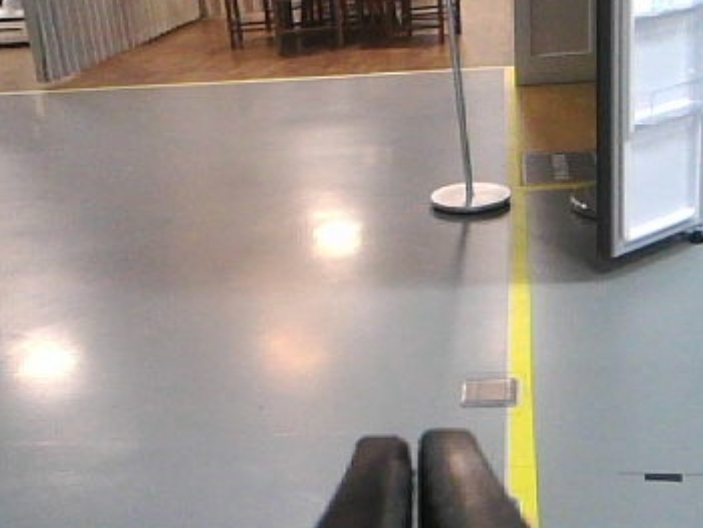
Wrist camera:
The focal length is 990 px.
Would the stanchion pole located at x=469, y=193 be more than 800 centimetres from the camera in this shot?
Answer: nope
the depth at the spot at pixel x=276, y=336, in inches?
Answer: 95.7
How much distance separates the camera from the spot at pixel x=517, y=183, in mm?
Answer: 3427
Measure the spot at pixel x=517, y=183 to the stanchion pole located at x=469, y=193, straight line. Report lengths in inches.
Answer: 10.6
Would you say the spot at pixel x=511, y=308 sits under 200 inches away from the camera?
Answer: yep
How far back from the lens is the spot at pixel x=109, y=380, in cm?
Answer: 229.1
